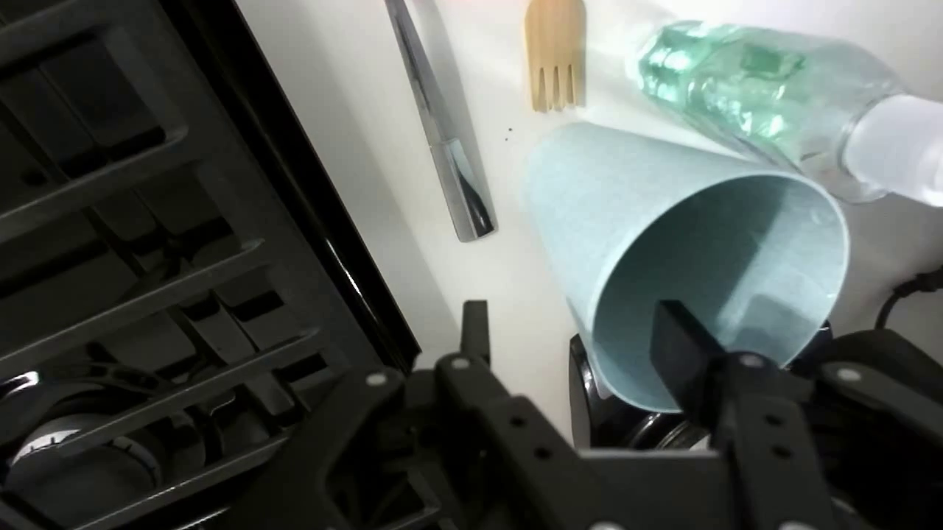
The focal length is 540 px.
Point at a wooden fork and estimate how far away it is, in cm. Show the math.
Position in the image: (556, 54)
Endpoints: (525, 56), (585, 56)
Apparent span = 585 - 525 = 60 px
Physical span ≈ 2.8 cm
Depth = focal length × physical span / apparent span = 540 × 2.8 / 60 = 25.2 cm
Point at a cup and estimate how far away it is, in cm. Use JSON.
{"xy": [582, 192], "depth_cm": 20.5}
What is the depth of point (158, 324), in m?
0.283
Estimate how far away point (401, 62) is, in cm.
23.6
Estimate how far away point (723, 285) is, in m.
0.226
